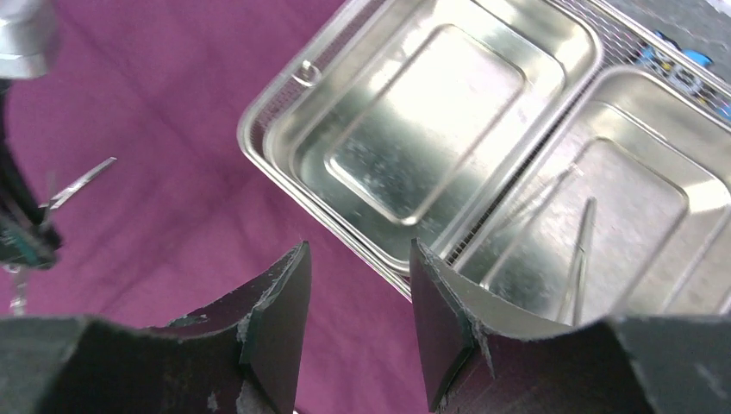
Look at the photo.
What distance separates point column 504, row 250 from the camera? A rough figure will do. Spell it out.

Twelve inches

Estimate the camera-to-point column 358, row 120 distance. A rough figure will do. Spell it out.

Thirteen inches

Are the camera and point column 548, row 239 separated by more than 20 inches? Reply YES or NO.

NO

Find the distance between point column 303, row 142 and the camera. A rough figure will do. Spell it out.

Twelve inches

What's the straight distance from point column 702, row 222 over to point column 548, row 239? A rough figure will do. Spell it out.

Five inches

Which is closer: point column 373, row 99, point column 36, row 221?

Point column 36, row 221

